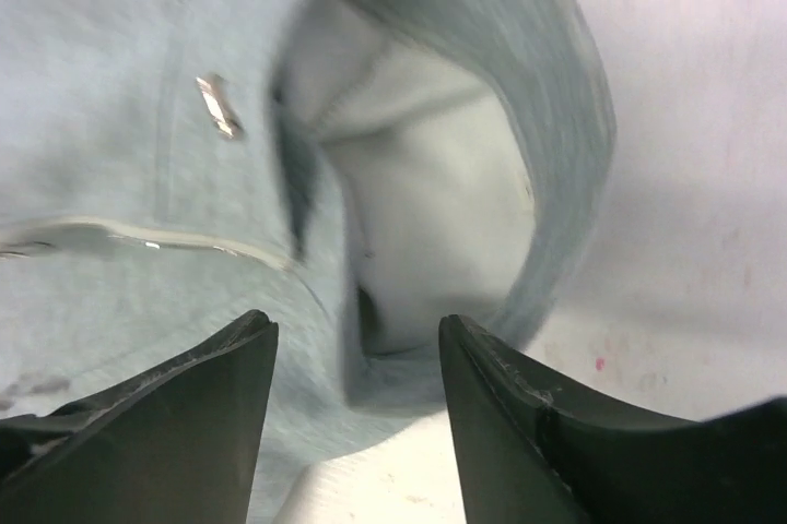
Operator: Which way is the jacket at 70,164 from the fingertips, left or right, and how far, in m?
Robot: left by 0.141 meters
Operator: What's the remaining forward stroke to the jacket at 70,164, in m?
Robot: 0.103 meters
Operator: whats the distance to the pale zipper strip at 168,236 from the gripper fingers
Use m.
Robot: 0.121 meters
